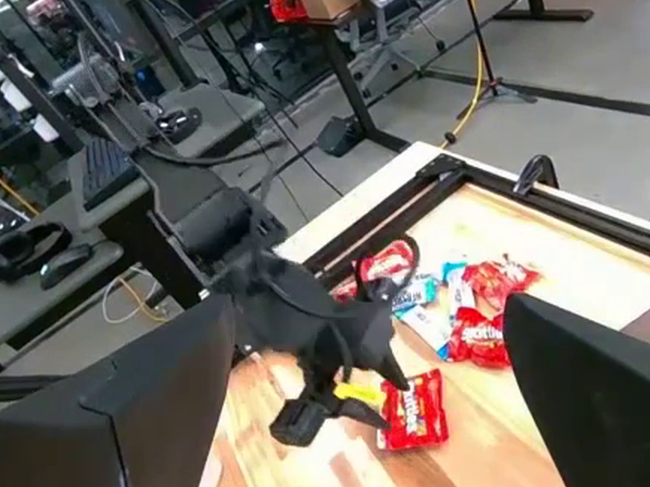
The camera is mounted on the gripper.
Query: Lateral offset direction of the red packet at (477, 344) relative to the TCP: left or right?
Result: Right
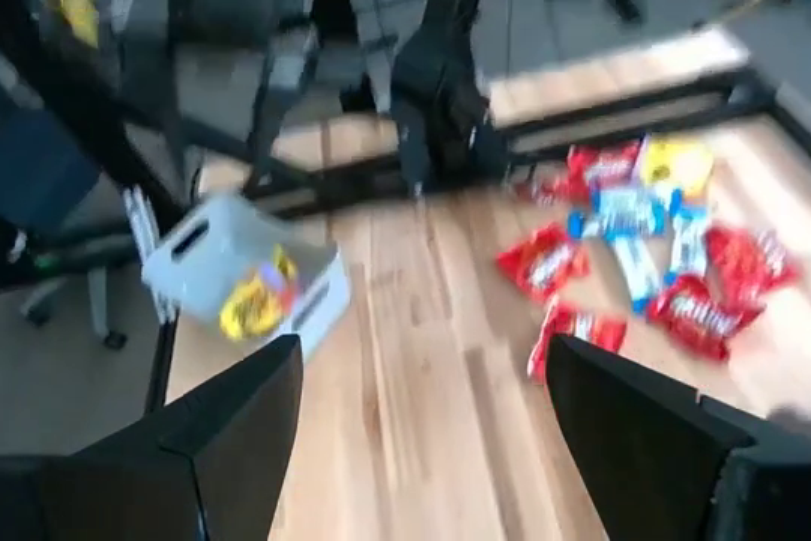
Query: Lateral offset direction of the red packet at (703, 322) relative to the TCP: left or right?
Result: Right
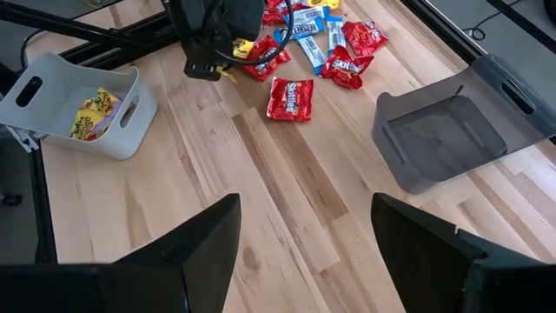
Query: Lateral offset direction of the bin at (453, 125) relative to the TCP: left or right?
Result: Right
